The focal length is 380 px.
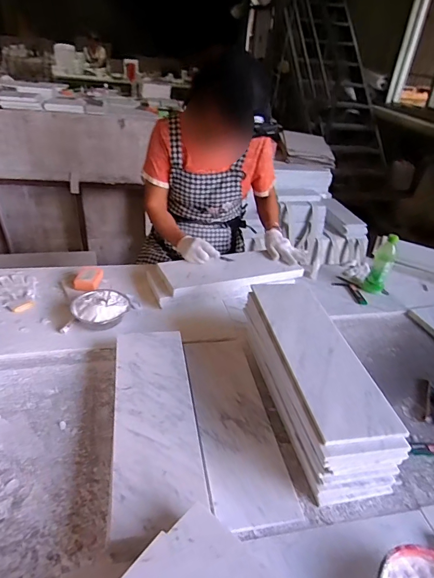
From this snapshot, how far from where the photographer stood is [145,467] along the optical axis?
0.643 m

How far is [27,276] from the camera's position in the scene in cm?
116.4

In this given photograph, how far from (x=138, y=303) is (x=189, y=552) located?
689mm

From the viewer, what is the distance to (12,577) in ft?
1.795

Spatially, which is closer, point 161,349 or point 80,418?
point 80,418

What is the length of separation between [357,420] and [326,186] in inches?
81.72

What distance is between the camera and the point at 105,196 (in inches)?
79.43

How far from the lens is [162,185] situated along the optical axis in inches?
51.31

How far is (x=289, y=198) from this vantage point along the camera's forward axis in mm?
2429

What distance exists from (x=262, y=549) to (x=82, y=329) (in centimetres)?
64.3

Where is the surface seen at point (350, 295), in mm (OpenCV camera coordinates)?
(432, 21, 1227)

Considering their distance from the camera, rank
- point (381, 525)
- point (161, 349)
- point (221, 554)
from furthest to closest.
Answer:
point (161, 349)
point (381, 525)
point (221, 554)

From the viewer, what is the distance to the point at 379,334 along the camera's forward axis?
1.130 metres

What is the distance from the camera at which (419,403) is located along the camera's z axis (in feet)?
2.943

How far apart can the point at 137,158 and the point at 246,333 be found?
1.226 metres

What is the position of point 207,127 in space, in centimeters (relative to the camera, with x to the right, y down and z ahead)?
(-2.9, -51.2, 119.8)

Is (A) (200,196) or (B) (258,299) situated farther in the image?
(A) (200,196)

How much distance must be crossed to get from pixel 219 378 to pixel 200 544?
390 millimetres

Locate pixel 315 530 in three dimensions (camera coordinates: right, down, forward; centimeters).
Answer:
(16.7, 40.6, 63.7)

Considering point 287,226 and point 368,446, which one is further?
point 287,226

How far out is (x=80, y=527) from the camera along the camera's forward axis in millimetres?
611

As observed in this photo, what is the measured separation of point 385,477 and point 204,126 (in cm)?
105.1

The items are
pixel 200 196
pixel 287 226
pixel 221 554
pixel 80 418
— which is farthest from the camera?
pixel 287 226
